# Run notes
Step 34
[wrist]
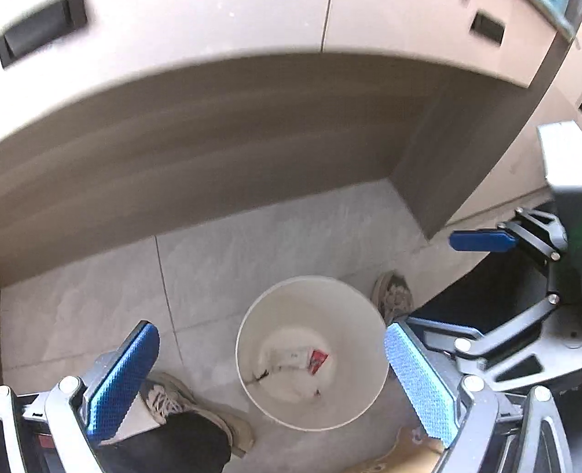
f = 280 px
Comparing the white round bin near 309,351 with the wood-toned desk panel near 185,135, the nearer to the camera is the wood-toned desk panel.
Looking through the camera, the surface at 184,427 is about 37 centimeters away.
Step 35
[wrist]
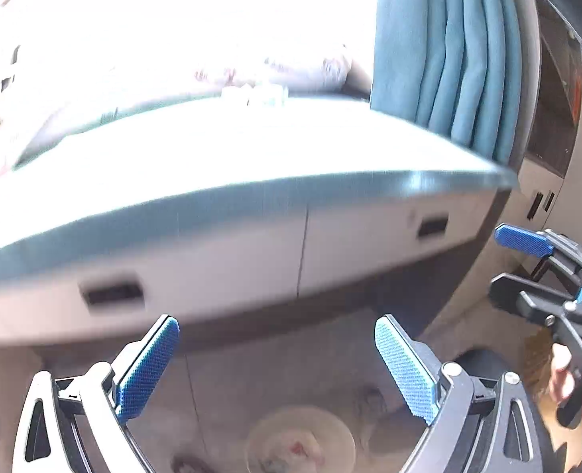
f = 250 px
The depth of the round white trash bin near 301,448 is 53 centimeters.
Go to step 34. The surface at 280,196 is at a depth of 82 centimeters.
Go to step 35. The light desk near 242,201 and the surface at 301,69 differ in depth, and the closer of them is the light desk near 242,201.
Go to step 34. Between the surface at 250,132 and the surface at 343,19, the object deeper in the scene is the surface at 250,132.
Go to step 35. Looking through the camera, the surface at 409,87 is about 43 centimeters away.
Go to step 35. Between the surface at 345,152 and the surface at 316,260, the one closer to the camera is the surface at 345,152.
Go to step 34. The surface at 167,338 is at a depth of 61 centimeters.
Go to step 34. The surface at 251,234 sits 78 centimeters from the camera.
